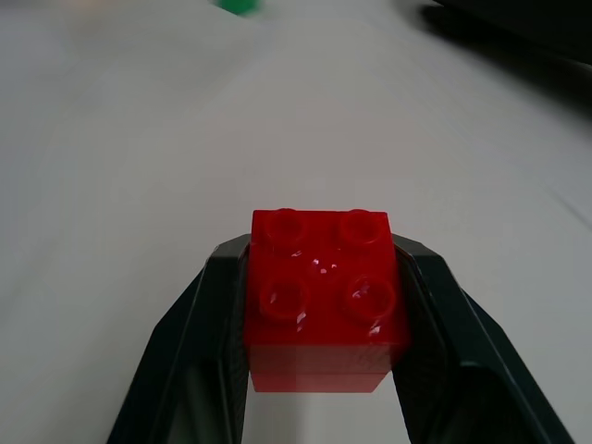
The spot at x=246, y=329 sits 3 inches from the camera.
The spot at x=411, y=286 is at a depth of 3 inches.
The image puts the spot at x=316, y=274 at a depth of 3 inches.
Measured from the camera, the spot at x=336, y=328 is 3 inches away.
